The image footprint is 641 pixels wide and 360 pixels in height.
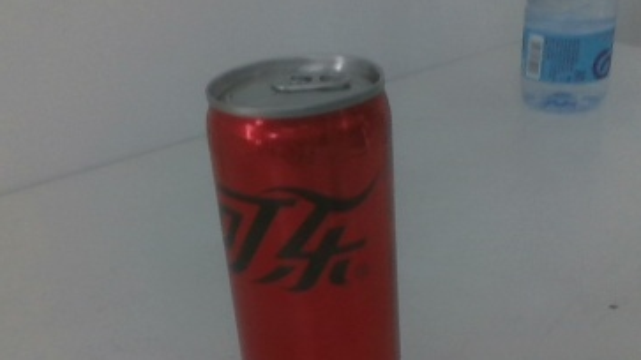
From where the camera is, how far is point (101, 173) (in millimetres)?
565

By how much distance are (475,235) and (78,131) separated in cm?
28.5

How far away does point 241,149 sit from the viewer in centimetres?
21.9

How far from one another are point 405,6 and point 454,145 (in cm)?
17.2

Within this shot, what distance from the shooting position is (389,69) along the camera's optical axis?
2.304 feet

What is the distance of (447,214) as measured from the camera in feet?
1.566

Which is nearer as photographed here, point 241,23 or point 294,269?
point 294,269

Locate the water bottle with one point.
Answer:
(573, 13)

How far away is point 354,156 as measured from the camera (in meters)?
0.222

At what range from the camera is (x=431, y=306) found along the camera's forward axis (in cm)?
39.2

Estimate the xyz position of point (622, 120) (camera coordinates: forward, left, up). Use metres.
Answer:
(0.591, -0.220, 0.043)

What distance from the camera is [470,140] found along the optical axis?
57.6 cm

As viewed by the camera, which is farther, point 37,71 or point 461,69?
point 461,69

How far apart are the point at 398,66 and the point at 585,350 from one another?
0.399 metres

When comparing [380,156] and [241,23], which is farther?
[241,23]

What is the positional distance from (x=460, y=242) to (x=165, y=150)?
250 millimetres

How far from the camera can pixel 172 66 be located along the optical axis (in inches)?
22.93

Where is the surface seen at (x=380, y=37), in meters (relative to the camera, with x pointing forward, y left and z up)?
(0.686, -0.051, 0.120)
